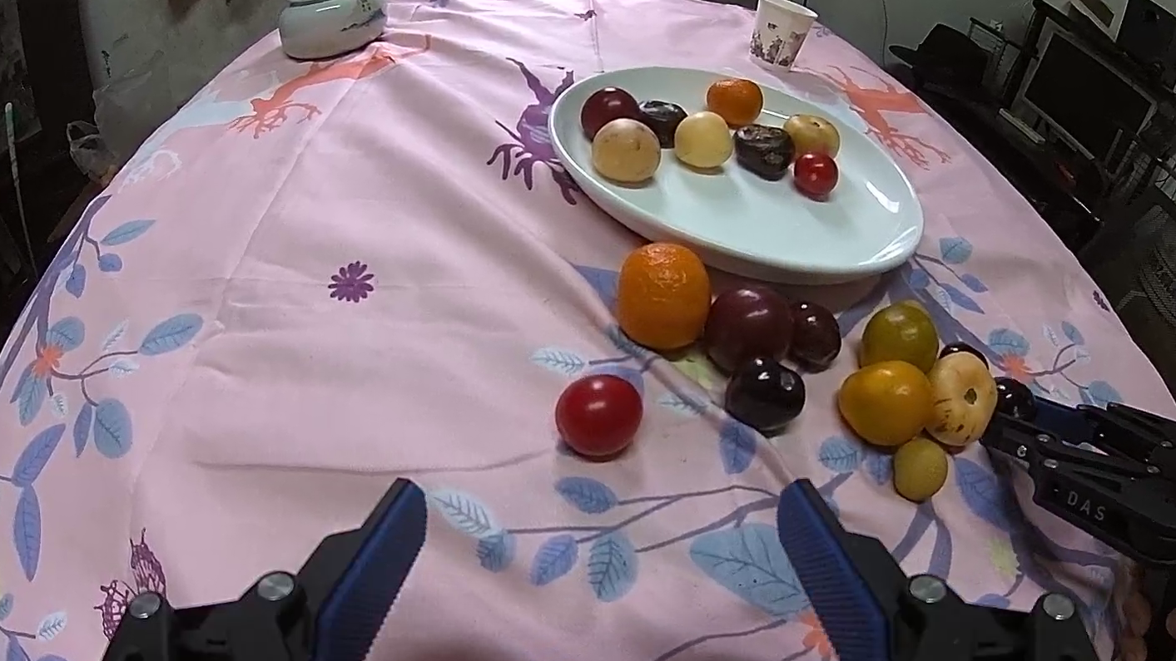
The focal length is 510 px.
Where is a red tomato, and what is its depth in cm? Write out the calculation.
Position in the image: (598, 416)
Opposite edges: (579, 456), (615, 374)
Size in pixels = sqrt((615 - 579)**2 + (456 - 374)**2) = 90 px
True size ~ 3.2 cm
Distance = focal length * true size / size in pixels = 510 * 3.2 / 90 = 18.1 cm
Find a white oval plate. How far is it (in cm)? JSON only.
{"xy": [767, 234], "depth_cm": 28.6}
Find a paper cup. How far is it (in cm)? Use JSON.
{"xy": [784, 30], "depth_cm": 46.3}
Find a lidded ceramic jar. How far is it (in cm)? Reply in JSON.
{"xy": [332, 15], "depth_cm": 42.1}
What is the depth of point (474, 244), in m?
0.262
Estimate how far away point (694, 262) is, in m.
0.211
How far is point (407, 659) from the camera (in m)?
0.130
